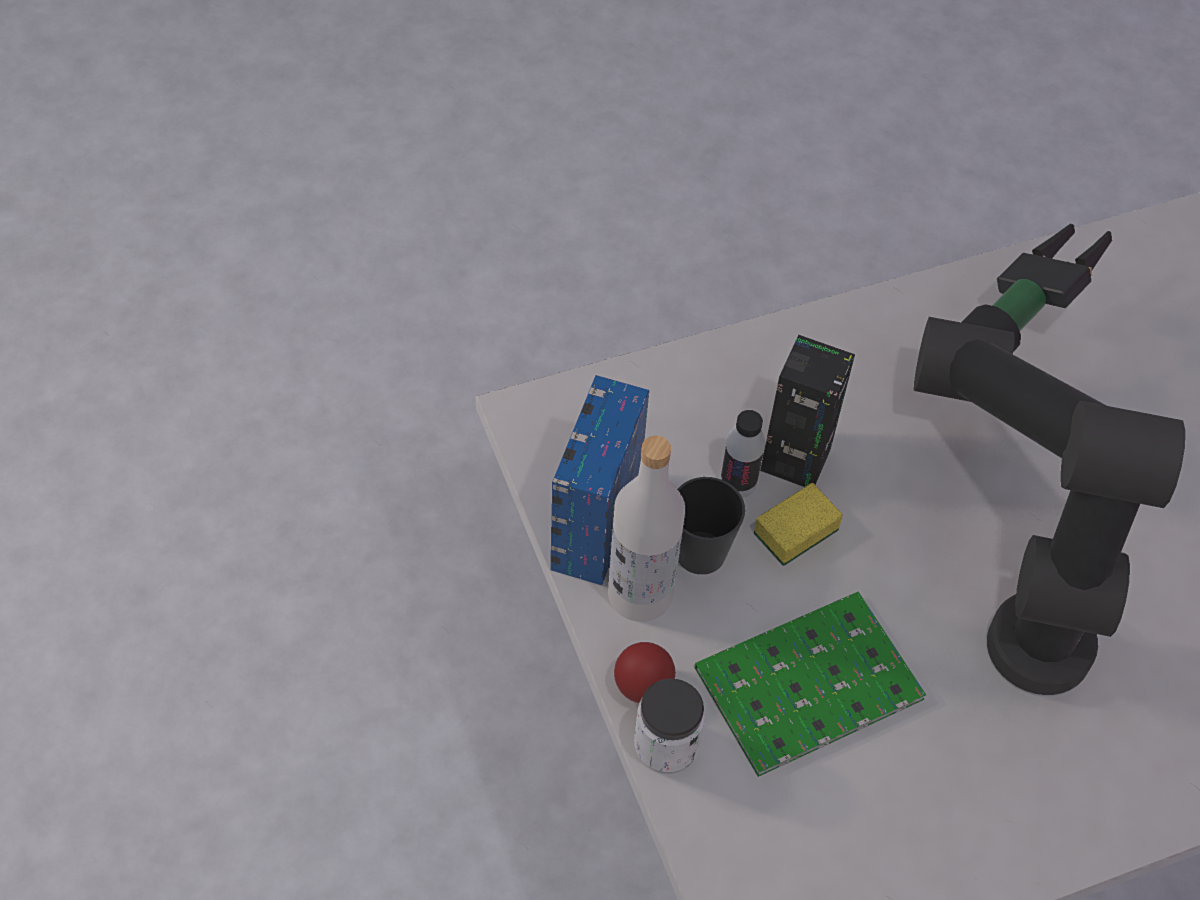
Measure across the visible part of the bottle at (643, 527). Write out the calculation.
Real span: about 7.4 cm
Edges: (613, 525), (681, 531)
Span in the image = sqrt((681 - 613)^2 + (531 - 525)^2) = 68 px
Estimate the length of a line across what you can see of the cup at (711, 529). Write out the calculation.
Real span: about 11.1 cm
Edges: (710, 477), (712, 572)
Span in the image = sqrt((712 - 710)^2 + (572 - 477)^2) = 95 px
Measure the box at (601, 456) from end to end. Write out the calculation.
Real span: about 23.8 cm
Edges: (564, 573), (625, 383)
Span in the image = sqrt((625 - 564)^2 + (573 - 383)^2) = 200 px
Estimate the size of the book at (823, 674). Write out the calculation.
Real span: about 21.6 cm
Edges: (725, 720), (891, 643)
Span in the image = sqrt((891 - 725)^2 + (720 - 643)^2) = 183 px
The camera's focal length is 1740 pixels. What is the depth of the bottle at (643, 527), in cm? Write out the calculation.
Distance from the camera = focal length * real span / span in the image = 1740 * 7.4 / 68 = 189.4 cm
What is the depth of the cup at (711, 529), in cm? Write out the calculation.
Distance from the camera = focal length * real span / span in the image = 1740 * 11.1 / 95 = 203.3 cm
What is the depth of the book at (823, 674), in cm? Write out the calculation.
Distance from the camera = focal length * real span / span in the image = 1740 * 21.6 / 183 = 205.4 cm
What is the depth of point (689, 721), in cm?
182.4
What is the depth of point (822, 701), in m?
1.93
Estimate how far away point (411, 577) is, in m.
2.71
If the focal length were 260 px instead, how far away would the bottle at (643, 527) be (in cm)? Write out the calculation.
Distance from the camera = focal length * real span / span in the image = 260 * 7.4 / 68 = 28.3 cm
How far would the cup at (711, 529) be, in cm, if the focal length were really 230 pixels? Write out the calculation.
Distance from the camera = focal length * real span / span in the image = 230 * 11.1 / 95 = 26.9 cm
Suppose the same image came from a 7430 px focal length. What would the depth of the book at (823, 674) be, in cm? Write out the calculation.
Distance from the camera = focal length * real span / span in the image = 7430 * 21.6 / 183 = 877.0 cm
